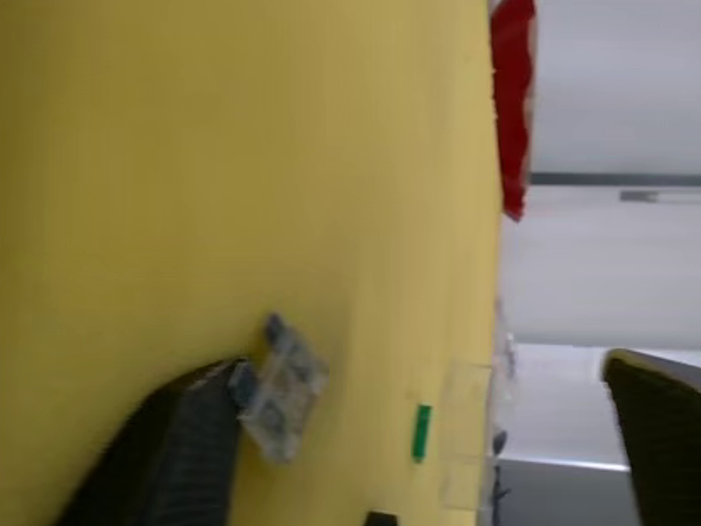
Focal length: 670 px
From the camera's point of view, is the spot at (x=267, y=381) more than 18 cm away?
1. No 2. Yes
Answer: 1.
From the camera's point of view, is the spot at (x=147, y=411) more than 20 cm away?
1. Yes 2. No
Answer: 2.
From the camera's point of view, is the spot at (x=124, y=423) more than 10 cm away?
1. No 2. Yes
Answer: 1.
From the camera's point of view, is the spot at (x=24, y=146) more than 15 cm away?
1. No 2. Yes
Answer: 1.
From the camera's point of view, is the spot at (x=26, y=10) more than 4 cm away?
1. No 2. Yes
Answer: 2.
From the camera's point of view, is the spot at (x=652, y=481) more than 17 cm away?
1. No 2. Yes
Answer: 1.
